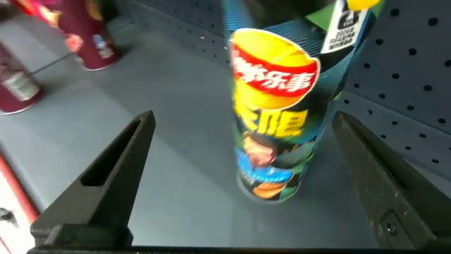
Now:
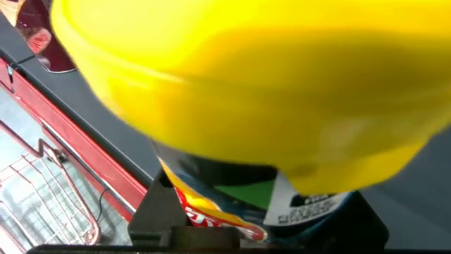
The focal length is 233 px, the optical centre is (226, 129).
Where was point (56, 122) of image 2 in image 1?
out of view
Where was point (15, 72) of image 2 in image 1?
out of view
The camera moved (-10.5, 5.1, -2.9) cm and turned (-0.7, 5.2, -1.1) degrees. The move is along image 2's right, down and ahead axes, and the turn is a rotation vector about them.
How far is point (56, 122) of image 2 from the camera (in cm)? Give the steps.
Same point in image 1: out of view, so can't triangulate
Depth ~ 29.8 cm
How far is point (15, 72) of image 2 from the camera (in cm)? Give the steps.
Same point in image 1: out of view, so can't triangulate
Depth ~ 33.1 cm
